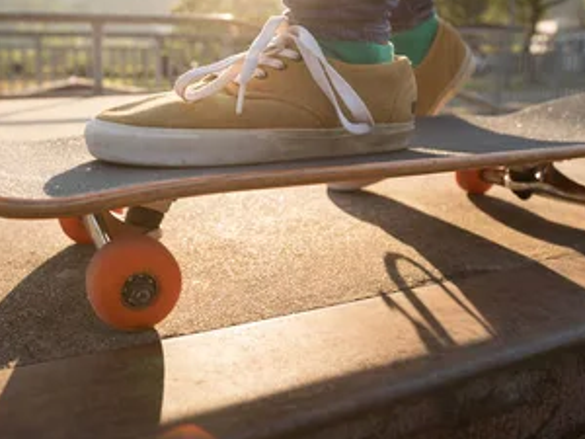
> To grasp the yellow sneaker near (264, 108), what opening width is needed?
a: 108mm
b: 168mm
c: 260mm
d: 70mm
a
> Compare the depth of the green sock near (357, 51) and the shoe sole near (233, 143). Which is farther?
a: the shoe sole
b: the green sock
b
> Please estimate the real-world length of the shoe sole near (233, 143), taking its longest visible dimension.
a: 404mm
b: 249mm
b
> Give the depth of the yellow sneaker near (264, 108) relative to the camera.
a: 316mm
b: 183mm
c: 547mm
d: 106mm
c
